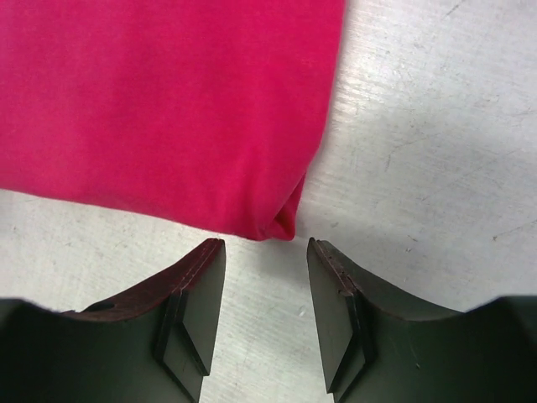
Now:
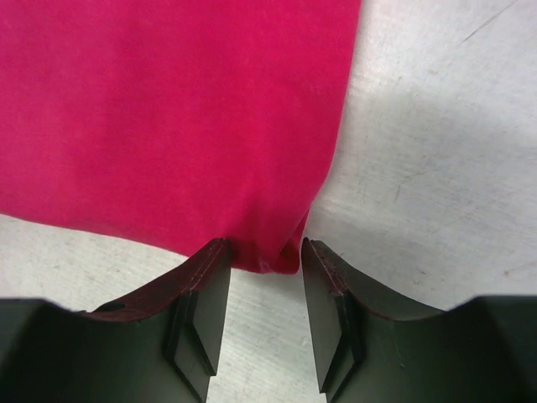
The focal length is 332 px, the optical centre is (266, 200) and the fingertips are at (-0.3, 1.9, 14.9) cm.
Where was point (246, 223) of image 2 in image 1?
[244, 192]
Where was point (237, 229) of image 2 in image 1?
[236, 198]
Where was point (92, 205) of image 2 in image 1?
[102, 177]
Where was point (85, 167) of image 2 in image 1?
[94, 141]
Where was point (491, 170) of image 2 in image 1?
[476, 137]
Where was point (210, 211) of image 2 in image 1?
[210, 183]
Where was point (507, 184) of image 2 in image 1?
[492, 150]
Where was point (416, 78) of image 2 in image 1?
[403, 52]
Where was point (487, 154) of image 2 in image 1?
[472, 122]
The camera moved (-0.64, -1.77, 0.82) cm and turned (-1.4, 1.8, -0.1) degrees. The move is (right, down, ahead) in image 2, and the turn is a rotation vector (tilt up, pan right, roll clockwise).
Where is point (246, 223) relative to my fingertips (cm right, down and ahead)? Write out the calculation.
Match in image 1: (244, 192)
Lens distortion: small
With the camera's turn undone = (244, 192) rotated by (1.4, -1.8, 0.1) degrees = (233, 184)
Parallax in y = 184 - 223 = -39 px
Pixels from centre = 184 - 200 = -16 px
Depth = (focal length * move down - pixels from centre * move ahead) / parallax = (332 * (-1.77) - (-16) * 0.82) / (-39) = (-587.64 - (-13.12)) / (-39) = -574.52 / (-39) = 14.7 cm
Right of the camera = (x - centre x) * depth / focal length = (246 - 266) * 14.7 / 332 = -0.9 cm
Down from the camera = (y - centre y) * depth / focal length = (223 - 200) * 14.7 / 332 = 1.0 cm
From the fingertips = (right, down, depth) - fingertips = (-0.9, 1.0, 14.7) - (-0.3, 1.9, 14.9) = (-0.6, -0.9, -0.2) cm
Between the fingers? yes
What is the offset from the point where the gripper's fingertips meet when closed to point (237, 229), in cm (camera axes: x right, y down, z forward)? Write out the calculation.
Match in image 1: (236, 198)
Lens distortion: small
With the camera's turn undone = (236, 198) rotated by (1.4, -1.8, 0.1) degrees = (225, 190)
Parallax in y = 190 - 229 = -39 px
Pixels from centre = 190 - 200 = -10 px
Depth = (focal length * move down - pixels from centre * move ahead) / parallax = (332 * (-1.77) - (-10) * 0.82) / (-39) = (-587.64 - (-8.2)) / (-39) = -579.44 / (-39) = 14.9 cm
Right of the camera = (x - centre x) * depth / focal length = (237 - 266) * 14.9 / 332 = -1.3 cm
Down from the camera = (y - centre y) * depth / focal length = (229 - 200) * 14.9 / 332 = 1.3 cm
From the fingertips = (right, down, depth) - fingertips = (-1.3, 1.3, 14.9) - (-0.3, 1.9, 14.9) = (-1.0, -0.6, 0.0) cm
Between the fingers? yes
